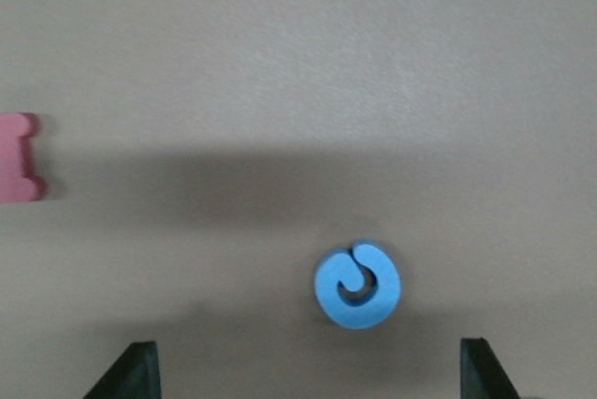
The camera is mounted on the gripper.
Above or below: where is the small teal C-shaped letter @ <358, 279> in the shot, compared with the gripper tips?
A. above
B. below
A
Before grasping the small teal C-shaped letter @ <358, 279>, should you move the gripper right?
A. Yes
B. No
A
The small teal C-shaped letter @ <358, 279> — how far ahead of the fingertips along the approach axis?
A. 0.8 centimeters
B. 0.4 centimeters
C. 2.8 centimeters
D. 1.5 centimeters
C
